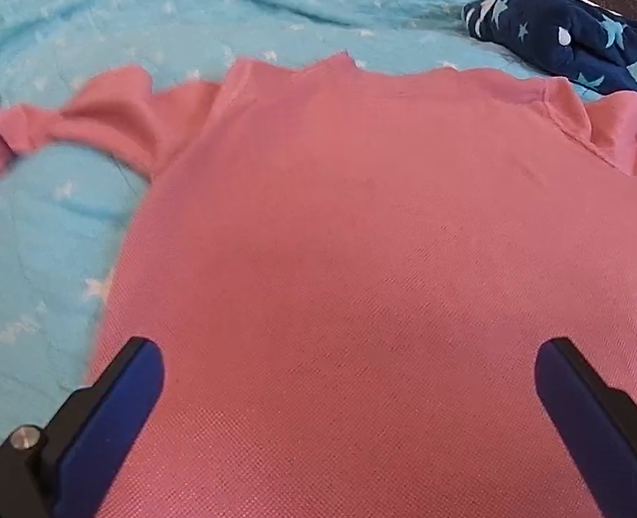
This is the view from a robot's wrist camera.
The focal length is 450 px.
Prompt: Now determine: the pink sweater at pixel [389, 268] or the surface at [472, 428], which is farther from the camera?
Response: the pink sweater at pixel [389, 268]

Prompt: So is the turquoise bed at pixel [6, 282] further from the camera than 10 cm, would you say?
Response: yes

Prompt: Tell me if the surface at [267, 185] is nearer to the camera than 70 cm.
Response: yes

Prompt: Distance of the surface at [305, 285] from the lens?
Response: 23.1 cm

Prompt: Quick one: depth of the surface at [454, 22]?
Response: 73.8 cm

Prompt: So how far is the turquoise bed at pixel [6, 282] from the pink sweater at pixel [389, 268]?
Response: 23.9 cm

